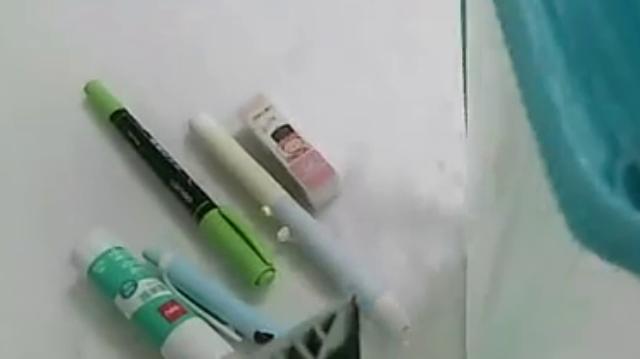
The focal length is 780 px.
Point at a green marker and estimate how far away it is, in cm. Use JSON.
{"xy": [173, 183], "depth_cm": 31.2}
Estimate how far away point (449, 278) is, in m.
0.302
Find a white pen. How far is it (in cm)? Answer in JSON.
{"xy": [295, 221], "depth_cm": 30.4}
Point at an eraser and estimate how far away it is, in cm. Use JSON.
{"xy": [287, 151], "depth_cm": 31.2}
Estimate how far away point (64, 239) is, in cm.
31.2
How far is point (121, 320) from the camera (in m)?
0.298
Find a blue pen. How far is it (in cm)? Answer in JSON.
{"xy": [218, 306], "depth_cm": 29.0}
